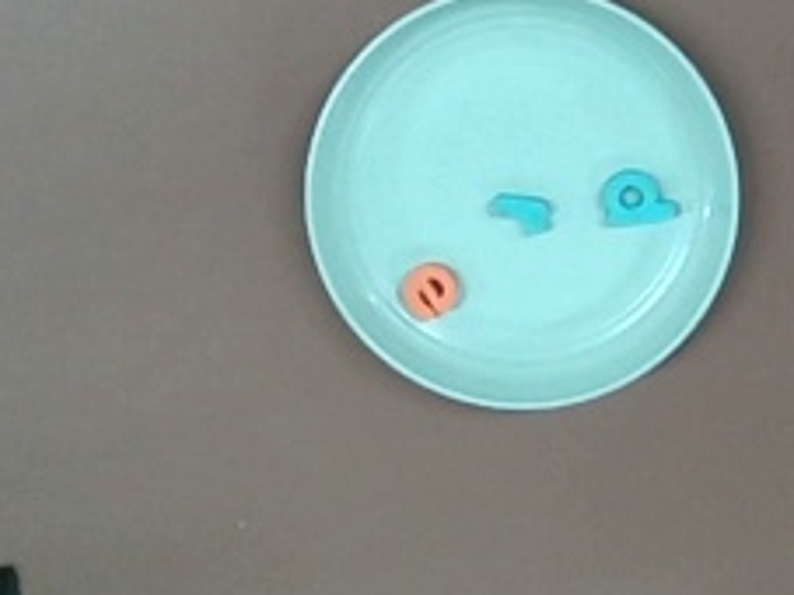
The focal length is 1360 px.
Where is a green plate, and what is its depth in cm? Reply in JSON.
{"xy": [519, 141], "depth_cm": 63.8}
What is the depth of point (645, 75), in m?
0.626
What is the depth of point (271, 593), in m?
0.679
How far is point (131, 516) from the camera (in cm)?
67.5
